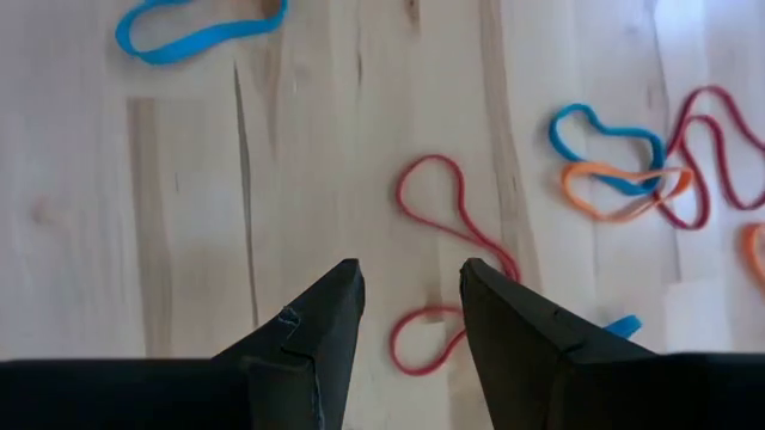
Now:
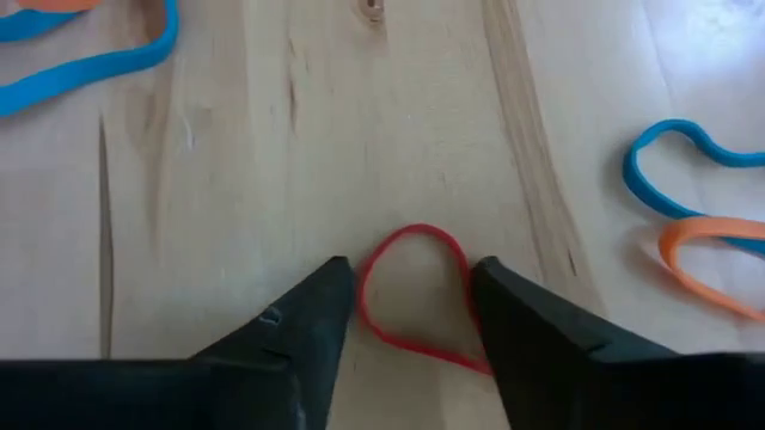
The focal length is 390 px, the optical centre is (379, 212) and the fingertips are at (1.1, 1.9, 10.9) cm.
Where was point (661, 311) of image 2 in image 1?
[556, 213]
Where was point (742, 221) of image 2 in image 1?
[605, 165]
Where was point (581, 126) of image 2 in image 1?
[530, 105]
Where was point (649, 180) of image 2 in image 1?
[561, 138]
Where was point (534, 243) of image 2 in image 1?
[494, 168]
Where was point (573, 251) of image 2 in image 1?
[515, 176]
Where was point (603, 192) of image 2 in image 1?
[536, 144]
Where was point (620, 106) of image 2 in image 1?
[553, 95]
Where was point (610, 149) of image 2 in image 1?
[543, 118]
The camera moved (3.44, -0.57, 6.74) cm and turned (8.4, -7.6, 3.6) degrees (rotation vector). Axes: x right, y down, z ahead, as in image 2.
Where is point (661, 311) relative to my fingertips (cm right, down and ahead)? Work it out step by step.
In image 1: (556, 213)
Lens distortion: small
Without the rotation = (556, 213) rotated by (-8.4, 7.6, -3.6) degrees = (626, 259)
Disparity in y = 259 - 311 = -52 px
Pixels from centre = 259 - 212 = 47 px
Depth = (focal length * move down - pixels from centre * move ahead) / disparity = (390 * (-0.57) - 47 * 6.74) / (-52) = (-222.3 - 316.78) / (-52) = -539.08 / (-52) = 10.4 cm
Right of the camera = (x - centre x) * depth / focal length = (661 - 379) * 10.4 / 390 = 7.5 cm
Down from the camera = (y - centre y) * depth / focal length = (311 - 212) * 10.4 / 390 = 2.6 cm
From the fingertips = (right, down, depth) - fingertips = (7.5, 2.6, 10.4) - (1.1, 1.9, 10.9) = (6.4, 0.7, -0.5) cm
Between the fingers? no
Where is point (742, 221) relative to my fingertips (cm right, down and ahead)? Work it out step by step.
In image 1: (605, 165)
Lens distortion: small
Without the rotation = (605, 165) rotated by (-8.4, 7.6, -3.6) degrees = (676, 204)
Disparity in x = 676 - 742 = -66 px
Pixels from centre = 676 - 379 = 297 px
Depth = (focal length * move right - pixels from centre * move ahead) / disparity = (390 * 3.44 - 297 * 6.74) / (-66) = (1341.6 - 2001.78) / (-66) = -660.18 / (-66) = 10.0 cm
Right of the camera: about 9.5 cm
Down from the camera: about 0.2 cm
From the fingertips = (right, down, depth) - fingertips = (9.5, 0.2, 10.0) - (1.1, 1.9, 10.9) = (8.4, -1.7, -0.9) cm
Between the fingers? no
